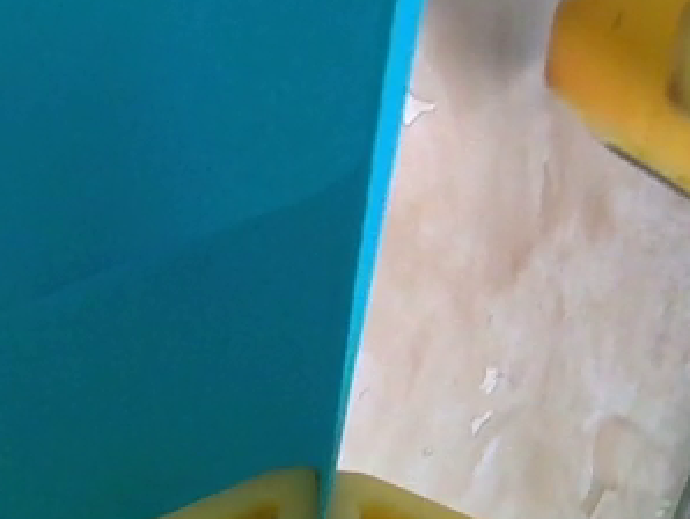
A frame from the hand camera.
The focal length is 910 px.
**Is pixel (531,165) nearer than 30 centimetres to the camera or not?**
yes

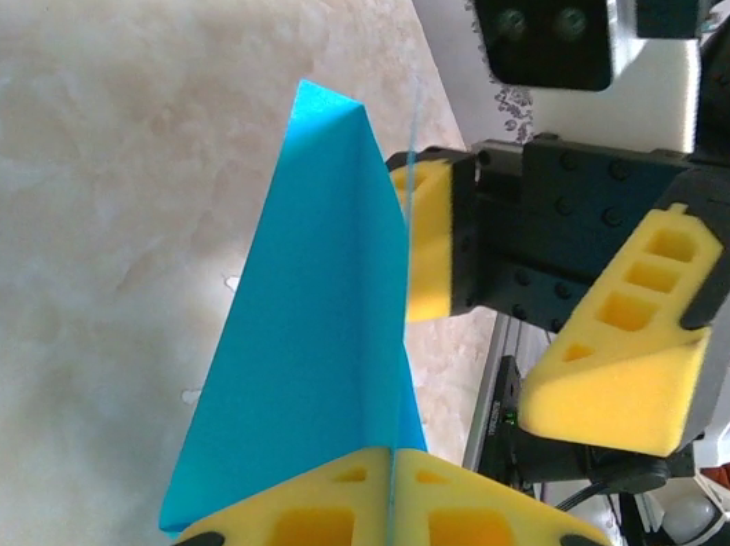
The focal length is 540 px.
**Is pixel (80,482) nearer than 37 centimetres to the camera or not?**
yes

